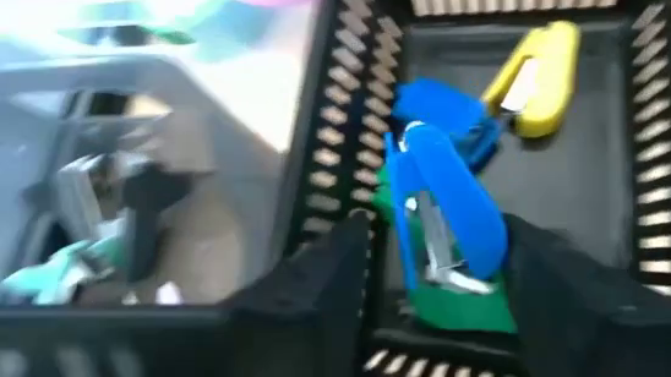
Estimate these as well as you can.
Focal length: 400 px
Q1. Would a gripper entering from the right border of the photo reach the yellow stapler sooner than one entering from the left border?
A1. Yes.

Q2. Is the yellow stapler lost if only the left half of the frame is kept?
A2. Yes.

